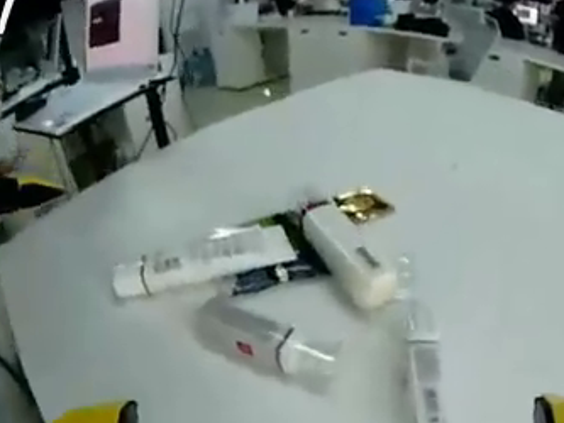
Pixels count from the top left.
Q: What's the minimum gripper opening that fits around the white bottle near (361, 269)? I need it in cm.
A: That'd be about 4.3 cm.
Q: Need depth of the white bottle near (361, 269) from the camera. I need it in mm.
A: That's 305 mm.
